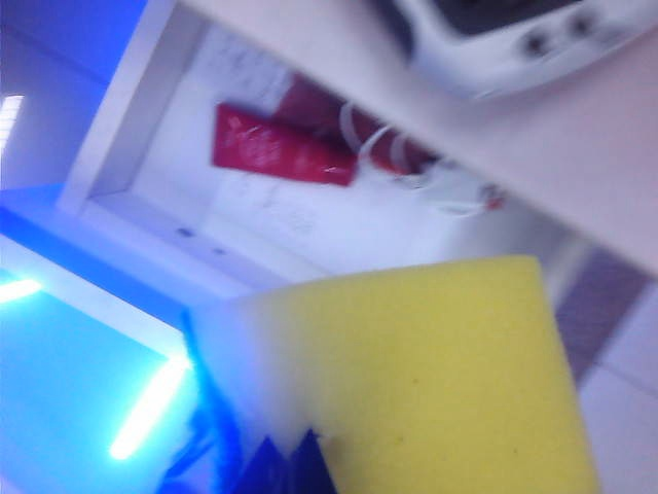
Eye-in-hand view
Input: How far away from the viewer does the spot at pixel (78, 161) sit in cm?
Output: 34.8 cm or so.
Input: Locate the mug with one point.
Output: The camera can't see the mug from here.
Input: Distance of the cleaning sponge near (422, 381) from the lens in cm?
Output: 11.4 cm from the camera.
